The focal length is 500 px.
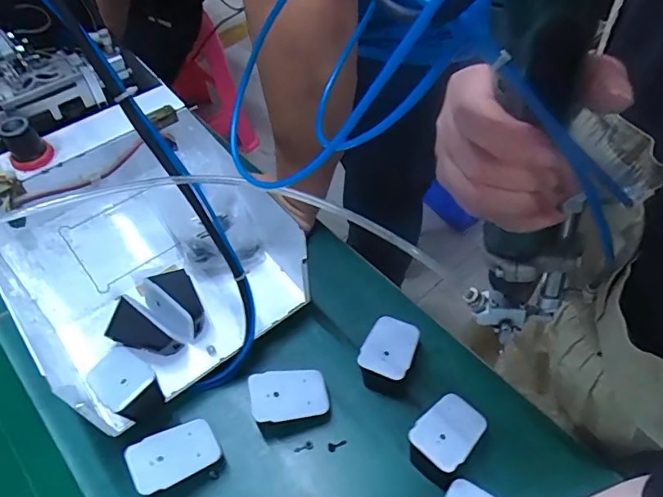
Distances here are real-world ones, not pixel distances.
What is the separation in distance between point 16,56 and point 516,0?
1.597 ft

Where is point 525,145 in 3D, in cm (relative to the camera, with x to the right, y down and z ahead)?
(7.8, -4.2, 20.1)

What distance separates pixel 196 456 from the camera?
0.42m

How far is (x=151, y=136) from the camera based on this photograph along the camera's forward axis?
0.37 metres

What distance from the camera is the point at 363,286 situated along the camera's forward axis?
22.03 inches

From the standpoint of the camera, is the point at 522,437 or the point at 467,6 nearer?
the point at 467,6

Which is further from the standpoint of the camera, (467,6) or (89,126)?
(89,126)

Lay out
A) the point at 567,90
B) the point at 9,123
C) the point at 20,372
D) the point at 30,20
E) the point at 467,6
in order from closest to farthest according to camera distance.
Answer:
the point at 467,6 → the point at 567,90 → the point at 9,123 → the point at 20,372 → the point at 30,20

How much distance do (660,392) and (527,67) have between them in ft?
0.52

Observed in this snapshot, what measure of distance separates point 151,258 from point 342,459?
0.28 metres

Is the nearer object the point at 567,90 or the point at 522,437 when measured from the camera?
the point at 567,90

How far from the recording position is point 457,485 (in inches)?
16.01

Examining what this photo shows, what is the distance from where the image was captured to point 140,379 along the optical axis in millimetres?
419

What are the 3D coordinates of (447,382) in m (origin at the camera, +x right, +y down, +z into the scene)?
(0.113, 0.132, 0.488)

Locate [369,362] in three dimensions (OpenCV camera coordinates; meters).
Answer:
(0.035, 0.104, 0.455)

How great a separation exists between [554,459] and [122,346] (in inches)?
15.65

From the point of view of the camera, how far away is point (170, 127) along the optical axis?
19.92 inches

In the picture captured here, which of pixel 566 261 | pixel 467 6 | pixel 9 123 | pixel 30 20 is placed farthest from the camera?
pixel 30 20

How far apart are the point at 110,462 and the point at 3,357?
0.17 metres

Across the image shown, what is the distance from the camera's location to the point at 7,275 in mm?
465

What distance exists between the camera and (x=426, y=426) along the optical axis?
1.387ft

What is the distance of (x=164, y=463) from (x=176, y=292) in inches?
5.88

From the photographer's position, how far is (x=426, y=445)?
0.41 meters
